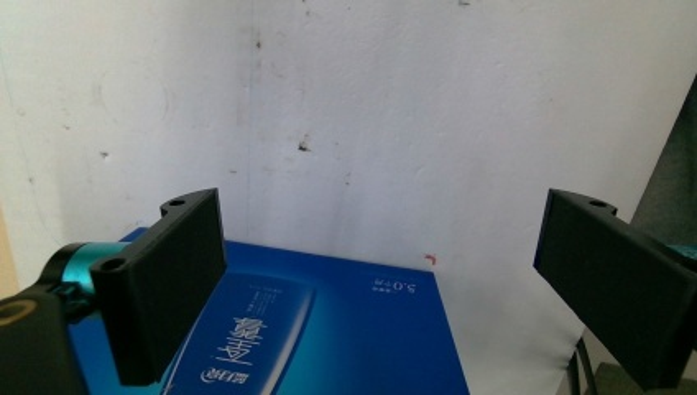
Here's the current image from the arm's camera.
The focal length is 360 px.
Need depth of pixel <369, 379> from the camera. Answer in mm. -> 183 millimeters
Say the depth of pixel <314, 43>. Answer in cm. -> 23.9 centimeters
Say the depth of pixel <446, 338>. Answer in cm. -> 22.1 centimeters
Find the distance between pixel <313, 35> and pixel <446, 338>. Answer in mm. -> 214 millimeters
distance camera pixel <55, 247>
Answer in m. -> 0.301 meters
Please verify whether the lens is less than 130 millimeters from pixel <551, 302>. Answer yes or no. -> no
